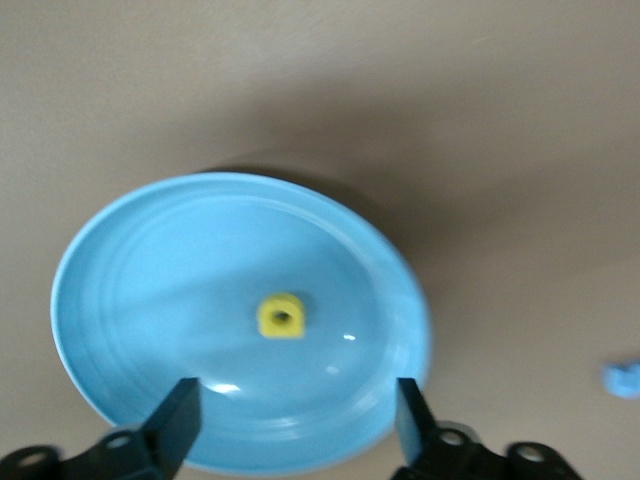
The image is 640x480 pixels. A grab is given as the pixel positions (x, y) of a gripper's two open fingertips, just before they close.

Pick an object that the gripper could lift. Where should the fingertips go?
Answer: [[242, 314], [322, 313]]

